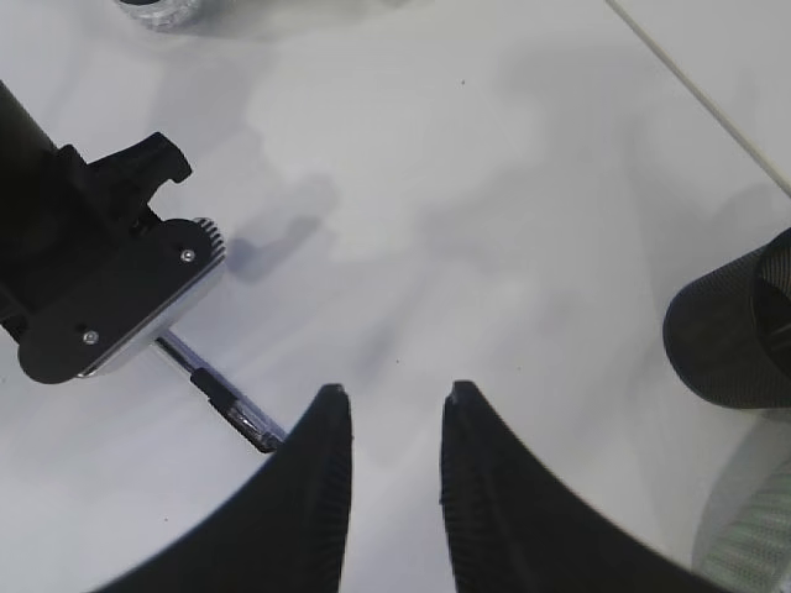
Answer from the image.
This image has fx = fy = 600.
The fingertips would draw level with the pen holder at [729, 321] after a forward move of 5.7 in.
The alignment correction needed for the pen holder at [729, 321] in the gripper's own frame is 6.3 in right and 2.5 in down.
